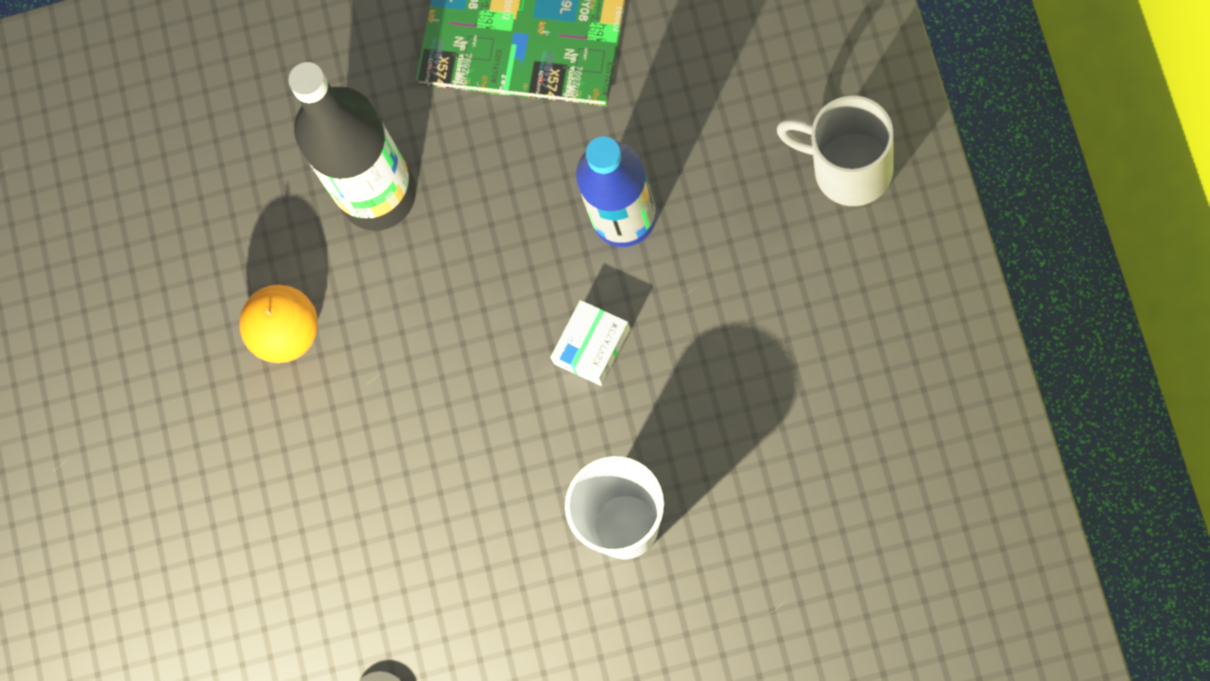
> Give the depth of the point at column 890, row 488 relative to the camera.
Estimated at 2.25 m.
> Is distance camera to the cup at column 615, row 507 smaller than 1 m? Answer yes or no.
no
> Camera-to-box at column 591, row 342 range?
It's roughly 2.30 m from the lens.
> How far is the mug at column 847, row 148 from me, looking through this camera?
It's about 2.34 m away.
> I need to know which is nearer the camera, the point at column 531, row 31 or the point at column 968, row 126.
It's the point at column 531, row 31.
